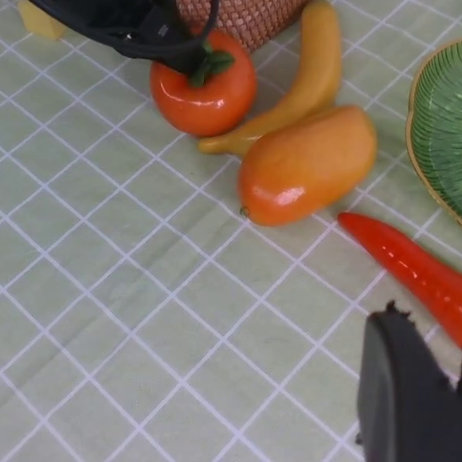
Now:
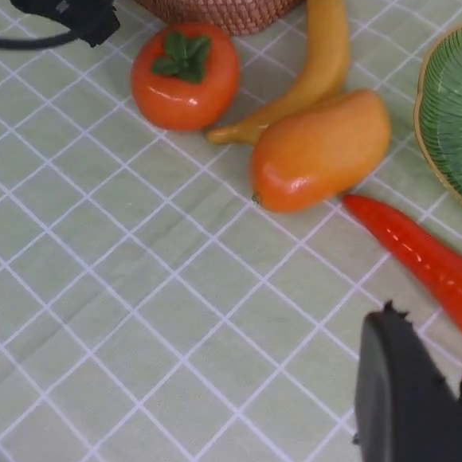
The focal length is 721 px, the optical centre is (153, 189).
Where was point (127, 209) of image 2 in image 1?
[123, 232]
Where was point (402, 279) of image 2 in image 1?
[399, 296]
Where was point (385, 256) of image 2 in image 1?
[381, 273]
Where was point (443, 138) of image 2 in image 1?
[435, 155]
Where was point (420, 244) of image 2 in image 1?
[415, 261]
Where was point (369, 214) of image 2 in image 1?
[364, 232]
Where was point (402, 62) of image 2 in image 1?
[393, 80]
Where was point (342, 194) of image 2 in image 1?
[336, 212]
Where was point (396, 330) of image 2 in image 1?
on the gripper
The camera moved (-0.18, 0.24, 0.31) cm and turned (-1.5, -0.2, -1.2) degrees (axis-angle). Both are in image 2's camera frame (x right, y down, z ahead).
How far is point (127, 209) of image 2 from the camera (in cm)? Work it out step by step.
Match in image 1: (123, 232)
Lens distortion: small
Without the rotation = (123, 232) rotated by (1.5, 0.2, 1.2) degrees = (125, 212)
Parallax in y = 212 − 209 = 3 px, too small to triangulate
Depth ≈ 54.5 cm
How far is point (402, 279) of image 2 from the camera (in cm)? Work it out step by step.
Match in image 1: (399, 296)
Lens distortion: small
Without the rotation = (399, 296) rotated by (1.5, 0.2, 1.2) degrees = (399, 282)
Parallax in x = 399 − 402 = -3 px, too small to triangulate
Depth ≈ 49.3 cm
